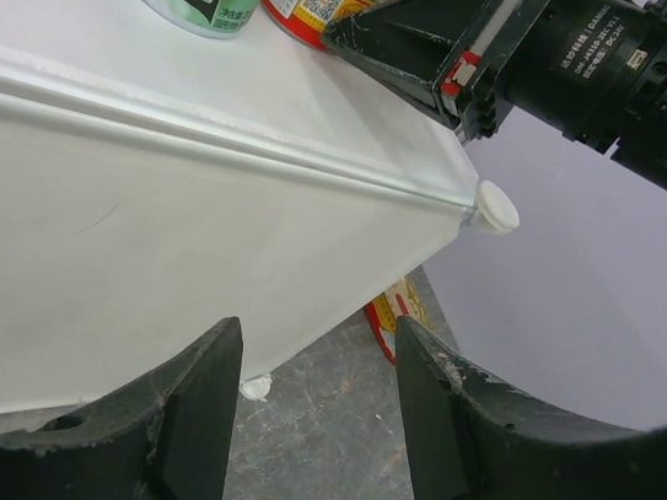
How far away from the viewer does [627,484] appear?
40 millimetres

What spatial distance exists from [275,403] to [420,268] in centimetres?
41.8

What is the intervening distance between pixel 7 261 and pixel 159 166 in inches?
3.19

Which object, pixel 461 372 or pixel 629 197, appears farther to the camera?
pixel 629 197

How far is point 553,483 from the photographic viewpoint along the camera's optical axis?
48mm

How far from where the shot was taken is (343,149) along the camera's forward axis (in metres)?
0.237

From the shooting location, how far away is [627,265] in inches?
25.35

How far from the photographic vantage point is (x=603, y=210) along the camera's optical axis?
672 millimetres

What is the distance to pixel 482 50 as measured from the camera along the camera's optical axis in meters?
0.208

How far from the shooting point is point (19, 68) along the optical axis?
0.141 meters

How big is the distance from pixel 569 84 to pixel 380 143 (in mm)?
95

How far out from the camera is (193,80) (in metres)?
0.197

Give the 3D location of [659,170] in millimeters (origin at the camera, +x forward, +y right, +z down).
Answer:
(203, 137, -34)

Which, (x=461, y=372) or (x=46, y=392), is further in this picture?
(x=46, y=392)

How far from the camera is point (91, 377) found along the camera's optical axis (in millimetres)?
337

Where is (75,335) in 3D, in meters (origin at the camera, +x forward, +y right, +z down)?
(0.272, -0.150, 0.050)

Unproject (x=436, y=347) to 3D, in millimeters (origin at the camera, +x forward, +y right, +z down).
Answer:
(112, 24, 23)

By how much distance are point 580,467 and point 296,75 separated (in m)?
0.242

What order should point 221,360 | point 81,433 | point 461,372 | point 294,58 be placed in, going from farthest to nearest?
point 294,58 > point 221,360 > point 461,372 > point 81,433

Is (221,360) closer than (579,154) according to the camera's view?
Yes

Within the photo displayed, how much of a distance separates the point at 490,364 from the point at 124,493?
30.39 inches

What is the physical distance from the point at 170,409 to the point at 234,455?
1.311 ft

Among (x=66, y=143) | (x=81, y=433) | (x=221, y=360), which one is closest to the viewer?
(x=81, y=433)
